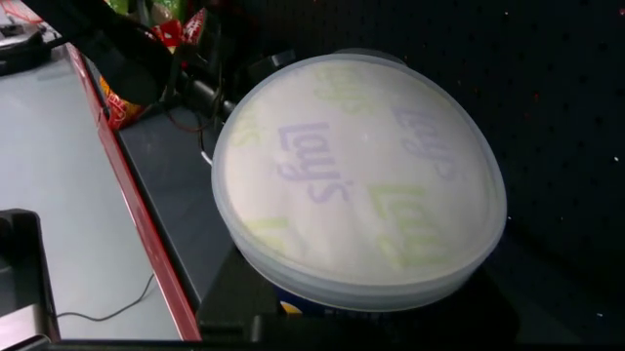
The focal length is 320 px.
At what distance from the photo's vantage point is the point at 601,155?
0.26m

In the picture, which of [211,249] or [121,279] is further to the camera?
[121,279]

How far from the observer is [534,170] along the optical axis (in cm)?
30.6

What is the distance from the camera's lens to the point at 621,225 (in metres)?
0.27

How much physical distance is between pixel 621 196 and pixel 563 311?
0.14 metres

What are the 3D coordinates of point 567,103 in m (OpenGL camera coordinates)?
(0.217, 0.061, -0.266)

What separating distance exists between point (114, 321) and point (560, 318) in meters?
1.46

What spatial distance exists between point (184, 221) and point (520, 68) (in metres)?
0.40

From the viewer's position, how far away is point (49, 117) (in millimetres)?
2165

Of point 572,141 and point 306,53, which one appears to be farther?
point 306,53

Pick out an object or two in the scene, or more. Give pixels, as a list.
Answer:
- pale plastic lid (356, 175)

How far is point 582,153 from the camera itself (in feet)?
0.89

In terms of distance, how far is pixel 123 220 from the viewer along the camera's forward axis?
1.56 m

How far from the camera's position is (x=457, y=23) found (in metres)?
0.31

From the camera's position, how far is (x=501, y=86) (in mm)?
301

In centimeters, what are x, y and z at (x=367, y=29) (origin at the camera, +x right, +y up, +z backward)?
(7.3, 18.5, -40.3)

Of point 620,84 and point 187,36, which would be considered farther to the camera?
point 187,36

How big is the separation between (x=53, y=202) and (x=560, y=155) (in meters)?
2.10
